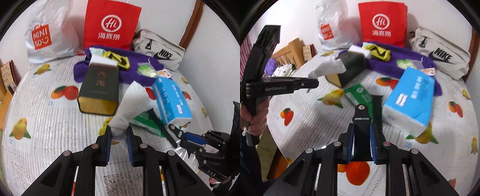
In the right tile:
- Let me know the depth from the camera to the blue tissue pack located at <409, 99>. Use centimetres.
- 15cm
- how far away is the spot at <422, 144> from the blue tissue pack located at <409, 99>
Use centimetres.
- 10cm
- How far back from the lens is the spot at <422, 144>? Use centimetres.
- 15cm
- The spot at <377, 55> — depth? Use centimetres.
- 31cm
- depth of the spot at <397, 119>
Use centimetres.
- 16cm
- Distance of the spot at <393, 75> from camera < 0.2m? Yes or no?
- No
